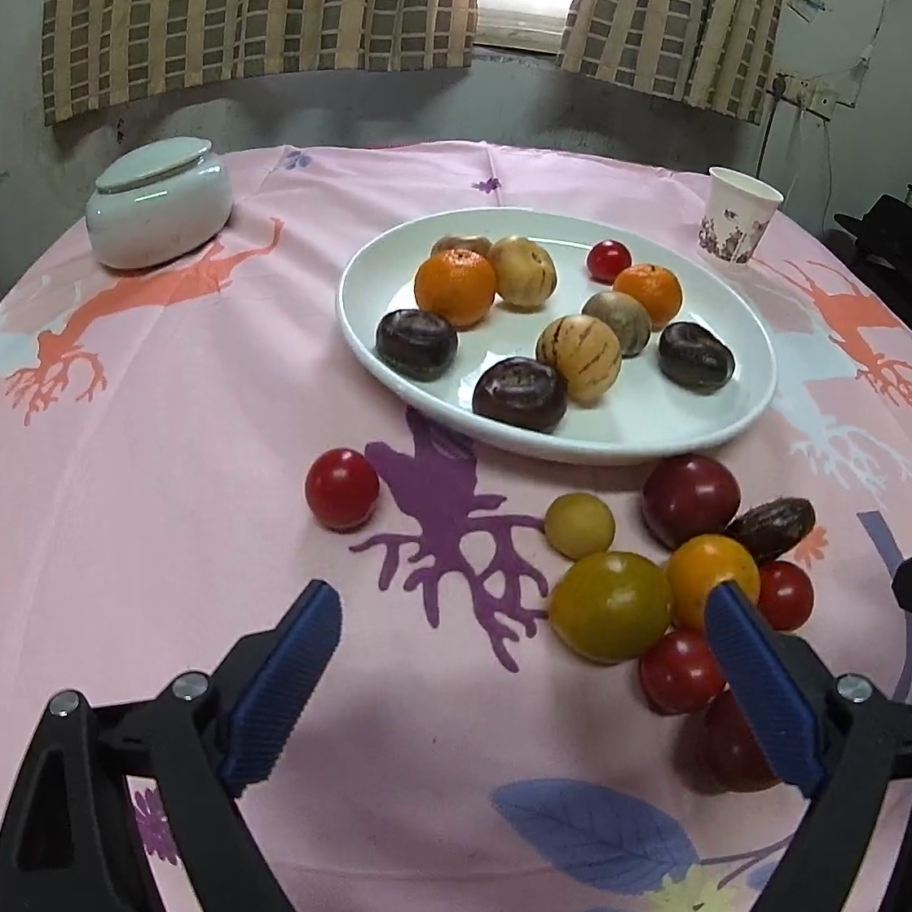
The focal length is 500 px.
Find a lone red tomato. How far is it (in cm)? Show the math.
Position in the image: (343, 488)
Edges: (316, 458), (367, 523)
Apparent size = √((367 - 316)² + (523 - 458)²) = 83 px
Physical size ≈ 3.1 cm
Distance from the camera = focal length · physical size / apparent size = 500 · 3.1 / 83 = 18.7 cm
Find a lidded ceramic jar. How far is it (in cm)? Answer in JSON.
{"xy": [157, 200], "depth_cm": 27.0}
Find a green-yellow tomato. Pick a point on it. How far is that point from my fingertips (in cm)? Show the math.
Where the fingertips would meet: at (519, 576), depth ≈ 13.1 cm
Green-yellow tomato: at (611, 605), depth ≈ 15.1 cm
Ahead = object depth - fingertip depth = 15.1 - 13.1 = 2.0 cm
Right of the fingertips ≈ 2.9 cm
Down from the fingertips ≈ 1.6 cm
Straight-line distance = √(ahead² + right² + down²) = √(2.0² + 2.9² + 1.6²) = 3.9 cm
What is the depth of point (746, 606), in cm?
9.7
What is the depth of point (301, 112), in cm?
77.0
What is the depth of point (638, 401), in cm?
25.8
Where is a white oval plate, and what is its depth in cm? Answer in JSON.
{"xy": [653, 408], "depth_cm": 25.5}
